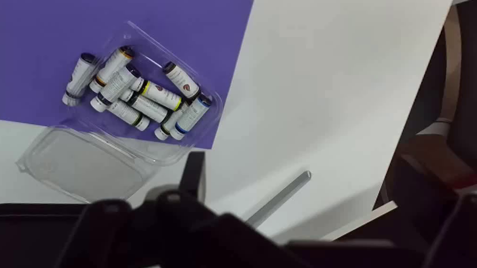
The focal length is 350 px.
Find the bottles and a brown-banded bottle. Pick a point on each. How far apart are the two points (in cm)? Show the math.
Bottles: at (158, 95), depth: about 51.1 cm
Brown-banded bottle: at (181, 80), depth: about 50.5 cm
Offset in the image plane: about 4.1 cm
Depth offset = 51.1 - 50.5 = 0.6 cm
Total distance = sqrt(offset in the image plane^2 + depth offset^2) = sqrt(4.1^2 + 0.6^2) = 4.1 cm
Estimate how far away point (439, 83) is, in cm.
87.0
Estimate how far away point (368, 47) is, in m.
0.560
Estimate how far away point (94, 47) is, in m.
0.485
